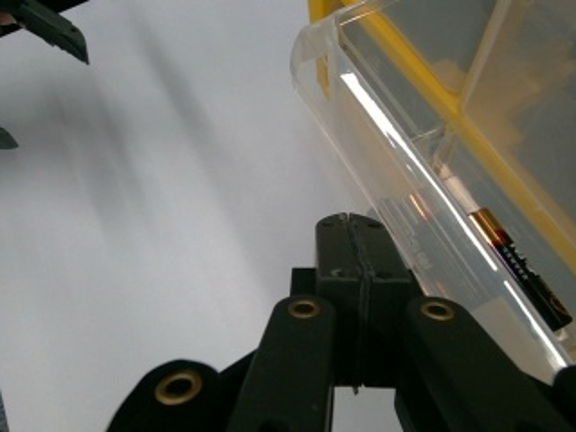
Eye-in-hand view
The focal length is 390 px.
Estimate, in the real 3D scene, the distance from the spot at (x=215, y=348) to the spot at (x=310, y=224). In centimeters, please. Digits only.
11.2
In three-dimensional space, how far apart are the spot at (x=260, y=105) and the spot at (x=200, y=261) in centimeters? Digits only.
14.9
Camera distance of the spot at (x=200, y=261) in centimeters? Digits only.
29.9
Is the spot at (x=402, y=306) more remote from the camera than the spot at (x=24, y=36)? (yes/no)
no
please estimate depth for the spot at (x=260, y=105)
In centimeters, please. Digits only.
35.1
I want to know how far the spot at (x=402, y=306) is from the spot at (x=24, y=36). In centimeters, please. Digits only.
50.7
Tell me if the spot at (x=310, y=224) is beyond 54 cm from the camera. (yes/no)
no
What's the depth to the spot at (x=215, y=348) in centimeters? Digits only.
27.2
